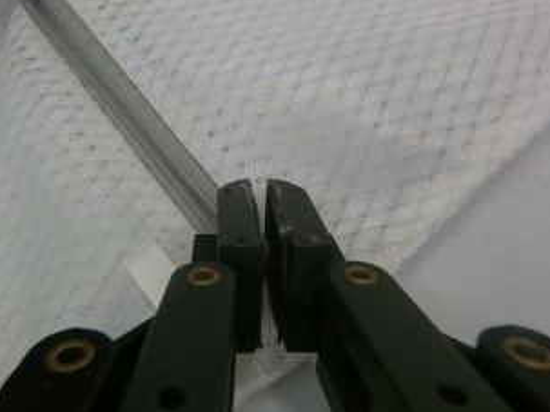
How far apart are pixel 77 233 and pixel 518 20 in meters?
0.157

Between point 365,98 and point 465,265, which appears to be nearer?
point 465,265

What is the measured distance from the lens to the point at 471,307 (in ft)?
0.341

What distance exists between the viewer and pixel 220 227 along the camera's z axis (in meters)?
0.077

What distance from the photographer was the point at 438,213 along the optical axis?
0.370 ft

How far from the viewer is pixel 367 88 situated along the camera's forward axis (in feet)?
0.437

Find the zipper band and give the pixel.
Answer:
(115,98)

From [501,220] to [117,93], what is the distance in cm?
12.3

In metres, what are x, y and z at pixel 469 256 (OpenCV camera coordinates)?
(0.051, 0.013, 0.110)

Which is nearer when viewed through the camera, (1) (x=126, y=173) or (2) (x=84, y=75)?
(1) (x=126, y=173)

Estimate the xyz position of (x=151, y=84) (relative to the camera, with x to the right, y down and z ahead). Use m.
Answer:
(-0.042, -0.041, 0.129)

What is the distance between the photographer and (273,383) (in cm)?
8.6

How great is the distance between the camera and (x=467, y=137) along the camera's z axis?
123 millimetres

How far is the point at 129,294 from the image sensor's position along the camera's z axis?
0.089 meters

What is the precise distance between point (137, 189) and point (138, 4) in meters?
0.096

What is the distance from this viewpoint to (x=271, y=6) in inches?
6.13

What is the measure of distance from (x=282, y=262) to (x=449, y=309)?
0.053 m

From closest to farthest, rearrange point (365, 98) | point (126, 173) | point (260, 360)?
1. point (260, 360)
2. point (126, 173)
3. point (365, 98)
